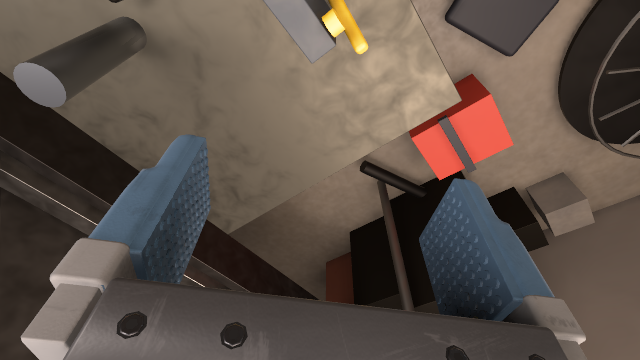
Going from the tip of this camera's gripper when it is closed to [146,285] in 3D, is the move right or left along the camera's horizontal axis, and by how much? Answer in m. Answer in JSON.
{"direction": "left", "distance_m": 0.036}

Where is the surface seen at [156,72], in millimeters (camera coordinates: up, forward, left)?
(200, 589, 305)

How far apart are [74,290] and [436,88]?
62.7 centimetres

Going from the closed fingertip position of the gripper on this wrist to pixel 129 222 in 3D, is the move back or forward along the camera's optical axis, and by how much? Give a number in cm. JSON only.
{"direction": "back", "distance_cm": 5.2}

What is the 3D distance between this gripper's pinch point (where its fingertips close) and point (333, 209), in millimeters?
1880

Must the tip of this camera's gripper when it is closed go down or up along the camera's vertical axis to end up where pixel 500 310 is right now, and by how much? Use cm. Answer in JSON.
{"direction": "down", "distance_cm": 3.1}

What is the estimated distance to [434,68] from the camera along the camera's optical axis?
57.3 cm

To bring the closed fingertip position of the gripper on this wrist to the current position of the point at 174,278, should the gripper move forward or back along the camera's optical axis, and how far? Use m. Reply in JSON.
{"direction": "back", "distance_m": 0.031}

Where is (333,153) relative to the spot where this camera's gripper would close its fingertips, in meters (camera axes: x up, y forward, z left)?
(0.064, 0.565, -0.027)

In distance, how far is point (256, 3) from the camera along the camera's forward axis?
512 millimetres

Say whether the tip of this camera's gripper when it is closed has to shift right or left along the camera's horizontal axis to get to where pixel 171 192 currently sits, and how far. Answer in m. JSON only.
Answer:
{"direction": "left", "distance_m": 0.045}

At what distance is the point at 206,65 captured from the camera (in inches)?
22.78

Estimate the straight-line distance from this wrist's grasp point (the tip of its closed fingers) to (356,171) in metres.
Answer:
1.685

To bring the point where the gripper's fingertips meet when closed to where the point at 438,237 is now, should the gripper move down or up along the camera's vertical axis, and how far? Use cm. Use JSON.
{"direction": "down", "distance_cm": 1.8}

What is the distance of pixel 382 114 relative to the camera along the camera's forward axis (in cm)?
63.4

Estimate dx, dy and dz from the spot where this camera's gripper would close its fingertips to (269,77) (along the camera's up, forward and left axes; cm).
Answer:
(19.7, 45.9, 9.7)

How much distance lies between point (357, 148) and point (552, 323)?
0.618m

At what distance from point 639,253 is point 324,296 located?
2.018 metres

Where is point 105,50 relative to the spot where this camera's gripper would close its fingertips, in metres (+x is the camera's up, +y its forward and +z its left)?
(0.190, 0.318, 0.308)

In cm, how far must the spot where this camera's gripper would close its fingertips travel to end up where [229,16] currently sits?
50.6
